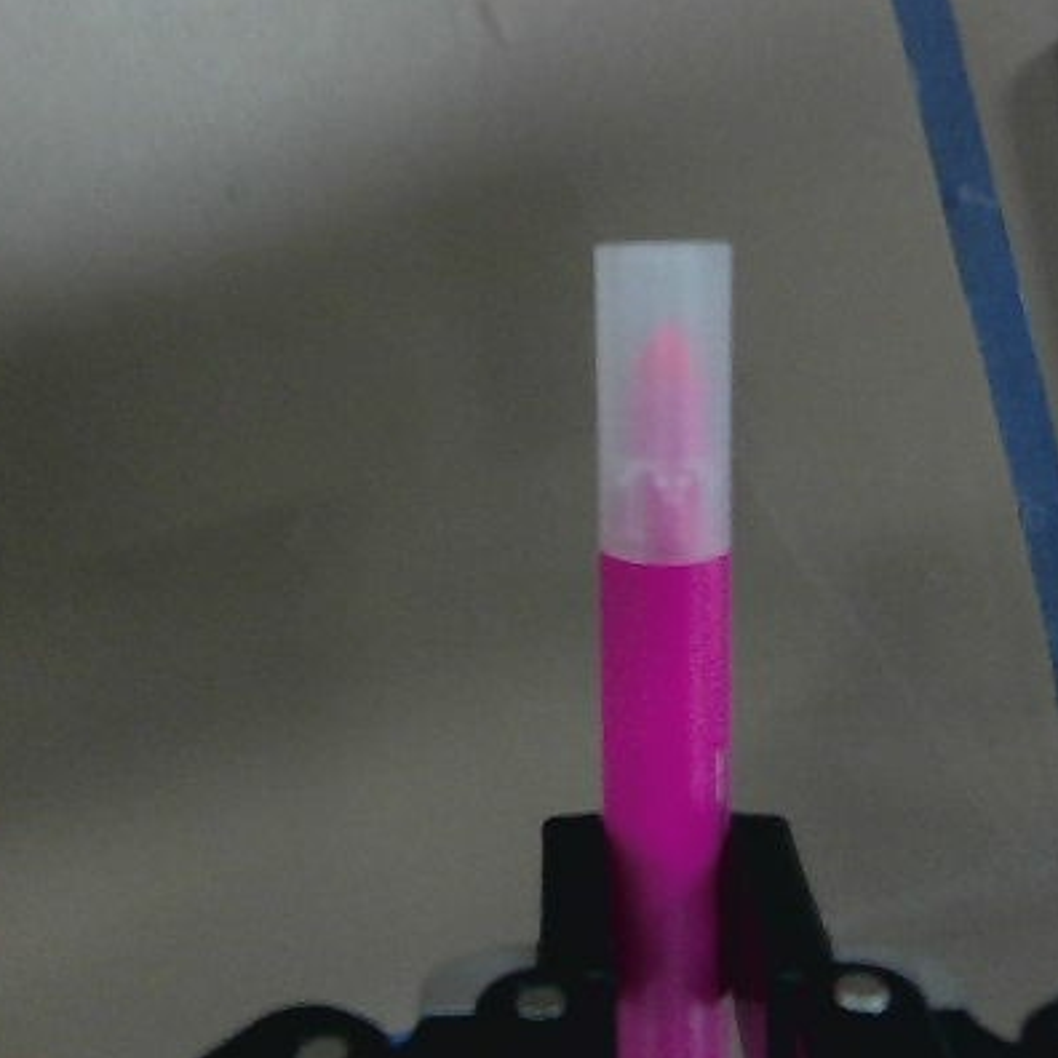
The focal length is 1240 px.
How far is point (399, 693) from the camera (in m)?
0.213
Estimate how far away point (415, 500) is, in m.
0.207
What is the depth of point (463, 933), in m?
0.221
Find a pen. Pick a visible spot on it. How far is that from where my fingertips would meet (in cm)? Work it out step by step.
Where the fingertips would meet: at (663, 891), depth: about 16.0 cm
Pen: at (663, 295), depth: about 14.8 cm
Ahead = object depth - fingertip depth = 14.8 - 16.0 = -1.2 cm
Right of the fingertips: about -0.1 cm
Down from the fingertips: about -7.6 cm
Total distance = sqrt(ahead^2 + right^2 + down^2) = sqrt((-1.2)^2 + (-0.1)^2 + (-7.6)^2) = 7.7 cm
